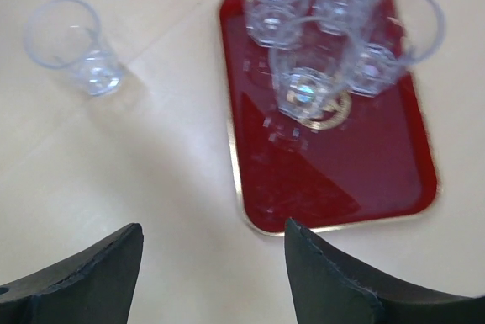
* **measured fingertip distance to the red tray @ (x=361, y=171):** 0.194 m
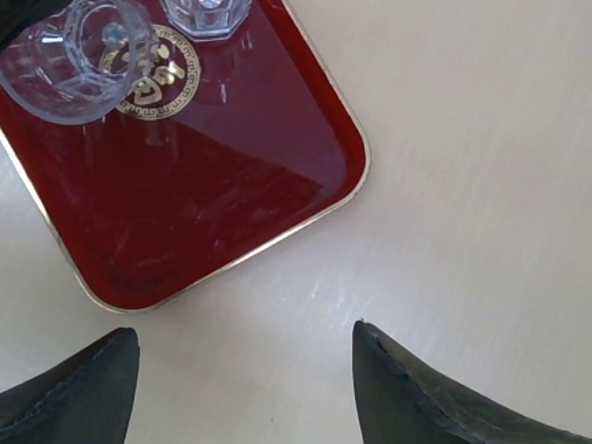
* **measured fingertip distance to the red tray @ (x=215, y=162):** 0.170 m
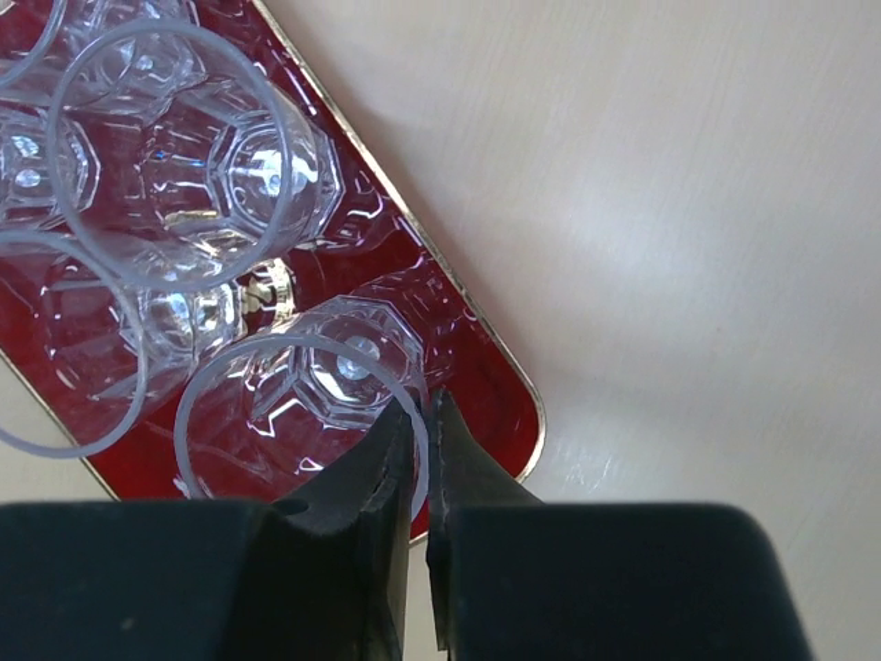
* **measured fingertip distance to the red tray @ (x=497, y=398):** 0.056 m
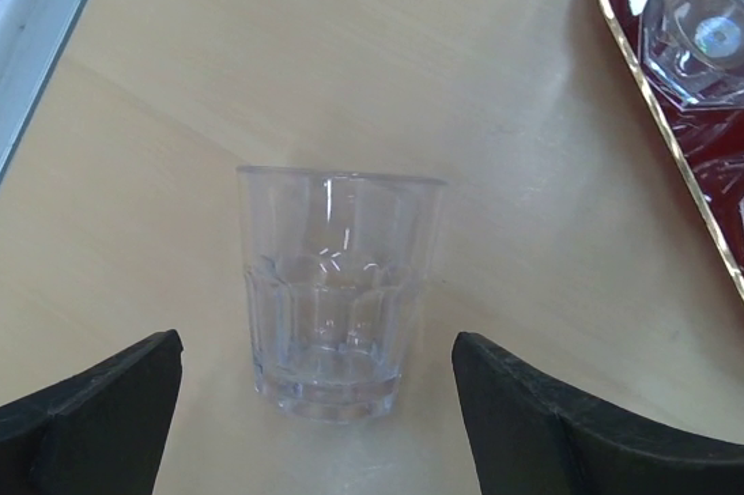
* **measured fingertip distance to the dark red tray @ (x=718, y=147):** 0.132 m
